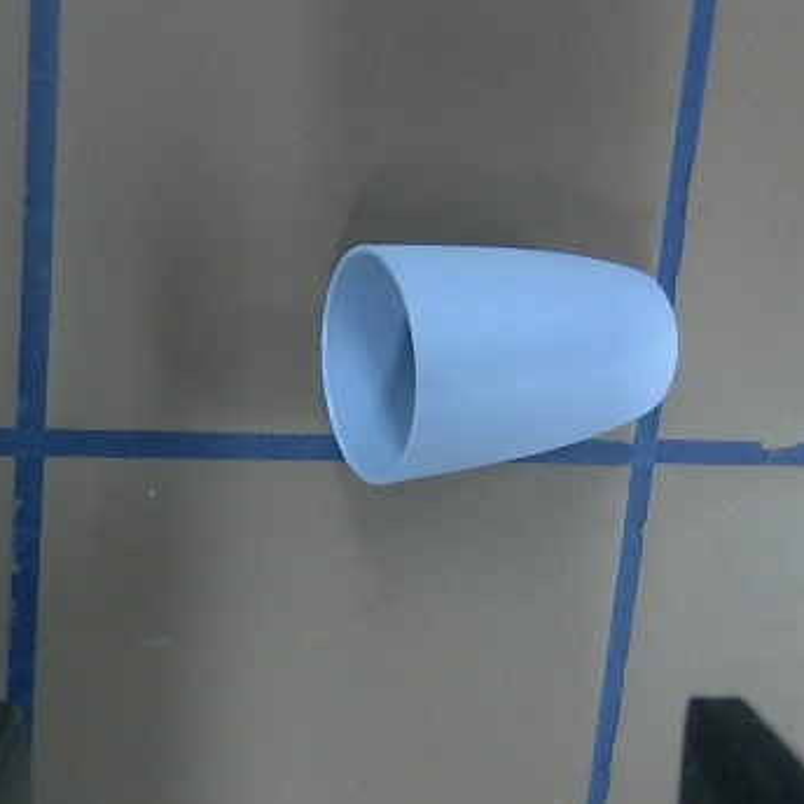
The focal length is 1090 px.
### What is the projected distance from the fingertips to the cup along the approach direction?
188 mm

### Work out how much the end effector should move sideways and vertically to point at the cup.
right by 45 mm, up by 32 mm

